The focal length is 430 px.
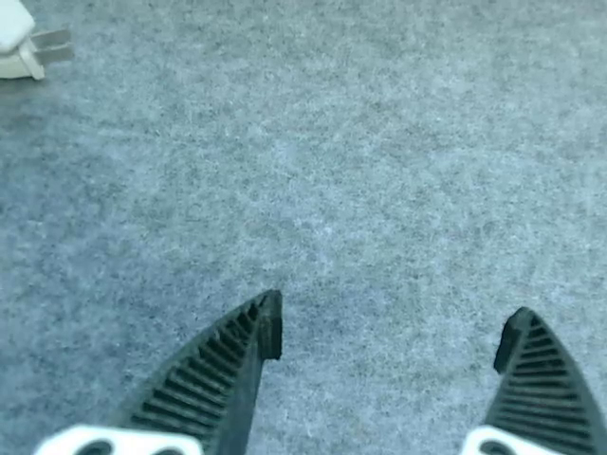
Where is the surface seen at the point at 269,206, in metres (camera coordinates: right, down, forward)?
(-0.019, -0.009, 0.176)

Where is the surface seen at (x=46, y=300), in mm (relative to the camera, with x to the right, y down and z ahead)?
(-98, 27, 157)

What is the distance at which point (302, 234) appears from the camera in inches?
6.78

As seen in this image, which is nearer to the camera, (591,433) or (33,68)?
(591,433)

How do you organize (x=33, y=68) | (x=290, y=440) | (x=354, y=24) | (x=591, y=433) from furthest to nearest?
(x=354, y=24) → (x=33, y=68) → (x=290, y=440) → (x=591, y=433)

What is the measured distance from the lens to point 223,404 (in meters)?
0.084

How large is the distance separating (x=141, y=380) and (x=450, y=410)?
110 millimetres

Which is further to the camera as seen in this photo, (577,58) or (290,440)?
(577,58)

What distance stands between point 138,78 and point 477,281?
0.563 ft

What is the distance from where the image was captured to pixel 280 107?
194 millimetres

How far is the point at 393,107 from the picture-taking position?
0.199m

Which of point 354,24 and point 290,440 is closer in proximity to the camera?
point 290,440

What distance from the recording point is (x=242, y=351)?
0.323 feet

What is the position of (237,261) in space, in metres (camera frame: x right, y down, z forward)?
(-0.030, 0.013, 0.167)

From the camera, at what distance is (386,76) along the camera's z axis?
8.10 inches

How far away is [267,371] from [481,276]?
92mm

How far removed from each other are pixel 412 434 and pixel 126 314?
11.1cm

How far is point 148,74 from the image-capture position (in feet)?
0.642

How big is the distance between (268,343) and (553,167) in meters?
0.157

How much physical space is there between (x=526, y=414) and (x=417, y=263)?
9.0 centimetres

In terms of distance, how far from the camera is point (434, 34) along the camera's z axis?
0.716 feet

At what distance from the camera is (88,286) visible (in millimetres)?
160

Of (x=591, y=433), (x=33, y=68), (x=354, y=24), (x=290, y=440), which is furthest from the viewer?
(x=354, y=24)
